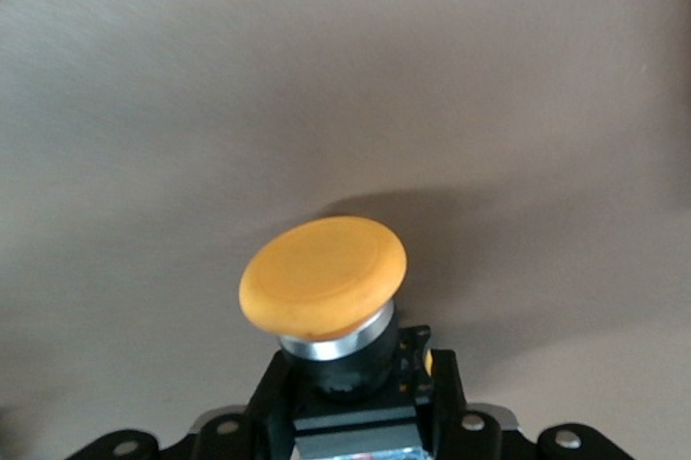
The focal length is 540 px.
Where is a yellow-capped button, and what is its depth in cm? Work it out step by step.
Location: (321, 278)
Edge pixels: (254, 324), (392, 232)
Apparent size = sqrt((392 - 254)^2 + (324 - 232)^2) = 166 px
Actual size: about 4.0 cm
Depth = focal length * actual size / apparent size = 540 * 4.0 / 166 = 13.0 cm
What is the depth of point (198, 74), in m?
0.132
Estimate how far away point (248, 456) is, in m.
0.104
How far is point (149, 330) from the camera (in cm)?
16.7
